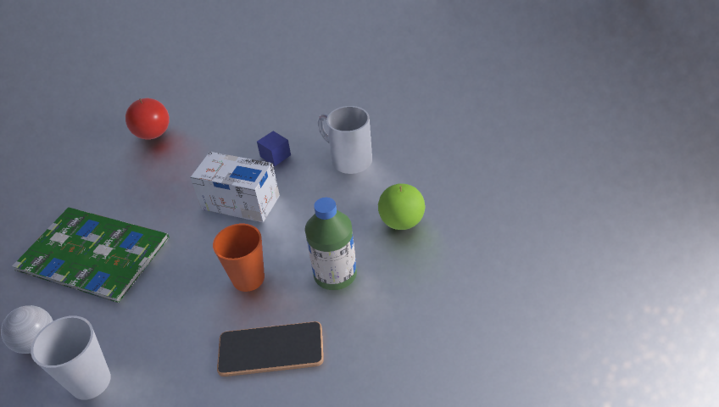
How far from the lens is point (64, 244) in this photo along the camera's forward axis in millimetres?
1066

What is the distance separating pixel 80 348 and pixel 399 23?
3.263 feet

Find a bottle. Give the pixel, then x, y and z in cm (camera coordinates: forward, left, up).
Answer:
[331,246], at (90.5, 3.9, -5.9)

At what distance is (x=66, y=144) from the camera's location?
1272 millimetres

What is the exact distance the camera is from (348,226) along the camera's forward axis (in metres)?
0.916

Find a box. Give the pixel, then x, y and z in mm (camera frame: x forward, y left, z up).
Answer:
(236, 186), at (1040, 196, 28)

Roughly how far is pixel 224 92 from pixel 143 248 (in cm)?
43.9

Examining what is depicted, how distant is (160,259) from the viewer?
3.421 ft

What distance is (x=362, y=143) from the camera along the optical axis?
1.116 m

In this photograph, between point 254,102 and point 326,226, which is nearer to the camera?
point 326,226

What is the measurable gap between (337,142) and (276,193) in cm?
13.6

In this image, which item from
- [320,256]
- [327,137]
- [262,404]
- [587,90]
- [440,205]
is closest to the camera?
[262,404]

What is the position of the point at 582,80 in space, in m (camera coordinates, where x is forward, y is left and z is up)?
(1.302, -0.444, 0.244)

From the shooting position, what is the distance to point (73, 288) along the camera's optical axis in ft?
3.317

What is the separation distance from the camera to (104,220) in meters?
1.100

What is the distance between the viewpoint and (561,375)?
85.0 cm

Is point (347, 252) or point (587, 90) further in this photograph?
point (587, 90)

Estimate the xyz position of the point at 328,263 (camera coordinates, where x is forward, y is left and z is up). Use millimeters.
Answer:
(930, 44, -85)

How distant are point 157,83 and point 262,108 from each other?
0.264m
